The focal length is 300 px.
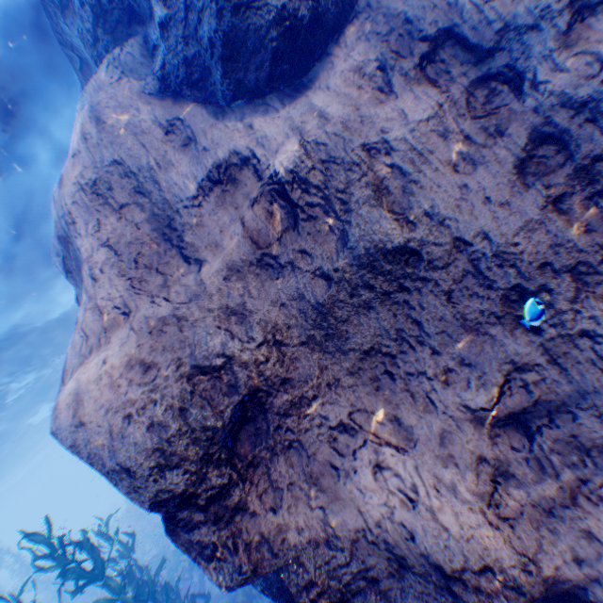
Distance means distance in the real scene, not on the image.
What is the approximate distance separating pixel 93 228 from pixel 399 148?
13.2 feet

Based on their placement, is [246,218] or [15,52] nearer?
[246,218]

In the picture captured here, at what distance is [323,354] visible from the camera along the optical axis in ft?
11.6

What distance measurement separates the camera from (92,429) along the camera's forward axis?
2.87 m

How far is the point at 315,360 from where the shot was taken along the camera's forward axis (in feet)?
11.4

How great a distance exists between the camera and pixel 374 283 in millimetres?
3377

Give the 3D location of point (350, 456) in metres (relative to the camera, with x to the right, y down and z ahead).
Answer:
(0.53, 1.67, 3.26)

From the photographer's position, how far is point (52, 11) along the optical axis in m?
5.27

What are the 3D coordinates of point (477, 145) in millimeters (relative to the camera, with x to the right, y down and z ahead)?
(1867, -1657, 3203)

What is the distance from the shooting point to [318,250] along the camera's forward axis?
3475 millimetres

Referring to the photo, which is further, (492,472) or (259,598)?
(259,598)

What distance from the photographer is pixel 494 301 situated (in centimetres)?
314

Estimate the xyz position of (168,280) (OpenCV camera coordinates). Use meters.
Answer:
(-1.65, -0.26, 3.74)

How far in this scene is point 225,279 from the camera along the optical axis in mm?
3678

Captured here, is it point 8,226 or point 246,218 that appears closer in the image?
point 246,218

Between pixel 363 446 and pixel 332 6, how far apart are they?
512 centimetres

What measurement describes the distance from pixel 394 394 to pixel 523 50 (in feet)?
12.5

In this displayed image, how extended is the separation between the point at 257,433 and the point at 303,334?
120cm

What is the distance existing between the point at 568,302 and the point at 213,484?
387cm

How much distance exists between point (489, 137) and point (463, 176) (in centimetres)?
47

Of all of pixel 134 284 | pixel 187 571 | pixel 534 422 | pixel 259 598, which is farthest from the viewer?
pixel 187 571

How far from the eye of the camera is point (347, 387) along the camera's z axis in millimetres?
3490

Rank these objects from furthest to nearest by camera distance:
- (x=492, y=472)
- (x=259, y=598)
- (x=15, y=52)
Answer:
(x=259, y=598) → (x=15, y=52) → (x=492, y=472)
